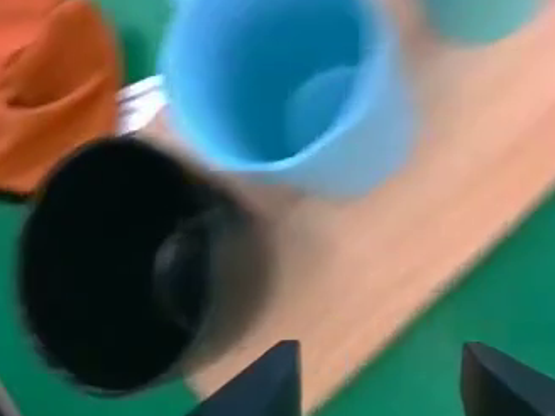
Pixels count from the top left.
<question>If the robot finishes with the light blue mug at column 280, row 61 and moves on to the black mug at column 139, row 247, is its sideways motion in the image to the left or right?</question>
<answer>left</answer>
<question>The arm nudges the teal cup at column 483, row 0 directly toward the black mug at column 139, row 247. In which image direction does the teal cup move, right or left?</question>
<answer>left</answer>
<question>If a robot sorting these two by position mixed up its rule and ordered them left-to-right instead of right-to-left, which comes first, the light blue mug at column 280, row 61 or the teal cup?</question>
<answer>the light blue mug</answer>
